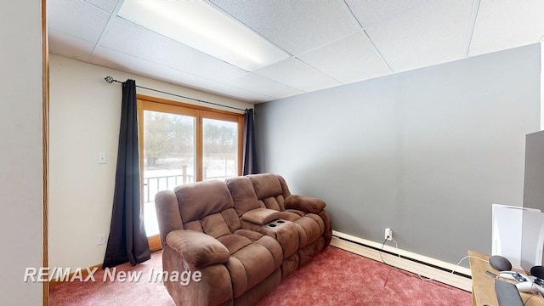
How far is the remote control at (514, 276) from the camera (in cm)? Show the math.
Opposite edges: (500, 272), (528, 279)
True span across the line of sight: about 17.8 cm
Span in the image = sqrt((528 - 500)^2 + (279 - 272)^2) = 29 px
Focal length: about 190 px
Distance from the camera = focal length * true span / span in the image = 190 * 17.8 / 29 = 116.6 cm
